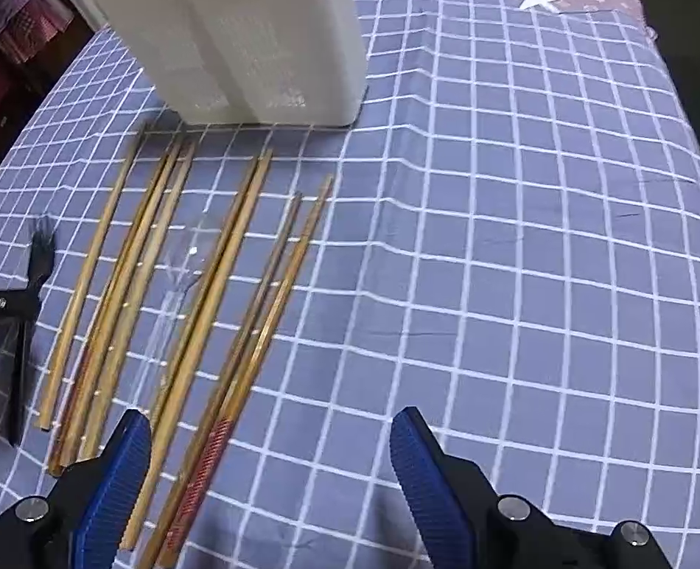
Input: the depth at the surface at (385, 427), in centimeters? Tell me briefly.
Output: The distance from the camera to the surface at (385, 427) is 19.3 centimeters.
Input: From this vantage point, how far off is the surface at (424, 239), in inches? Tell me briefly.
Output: Along the camera's viewing axis, the surface at (424, 239) is 9.1 inches out.
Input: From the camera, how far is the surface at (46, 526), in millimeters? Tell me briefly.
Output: From the lens, the surface at (46, 526) is about 58 millimeters away.
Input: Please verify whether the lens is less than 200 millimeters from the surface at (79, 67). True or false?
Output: false
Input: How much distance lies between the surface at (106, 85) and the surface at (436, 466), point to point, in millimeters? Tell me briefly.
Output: The 3D distance between the surface at (106, 85) and the surface at (436, 466) comes to 440 millimeters.
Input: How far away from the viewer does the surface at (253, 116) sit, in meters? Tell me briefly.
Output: Looking through the camera, the surface at (253, 116) is about 0.281 meters away.
